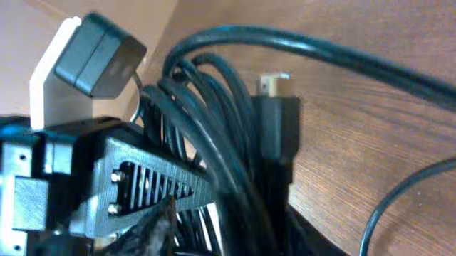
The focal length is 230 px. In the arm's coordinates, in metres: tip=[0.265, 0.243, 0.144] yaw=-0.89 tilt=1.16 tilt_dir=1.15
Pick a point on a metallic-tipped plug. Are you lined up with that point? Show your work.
Metallic-tipped plug: pixel (276, 121)
Going straight down, the gripper lands at: (225, 211)
Gap right in the image ≈ 0.032 m
Gap up in the image ≈ 0.028 m
Image right, in the arm's axes = (cos(yaw), sin(yaw)) = (cos(-0.89), sin(-0.89)) = (0.629, -0.777)
Image up, in the arm's axes = (-sin(yaw), cos(yaw)) = (0.777, 0.629)
Move = gap right × image right + gap up × image up = 0.032 × (0.629, -0.777) + 0.028 × (0.777, 0.629) = (0.042, -0.007) m
Target = tip + move = (0.265, 0.243) + (0.042, -0.007) = (0.307, 0.236) m
Distance to move = √(0.042² + (-0.007)²) = 0.043 m
Lined up (within 0.02 m)? 0.043 ≥ 0.02, so no
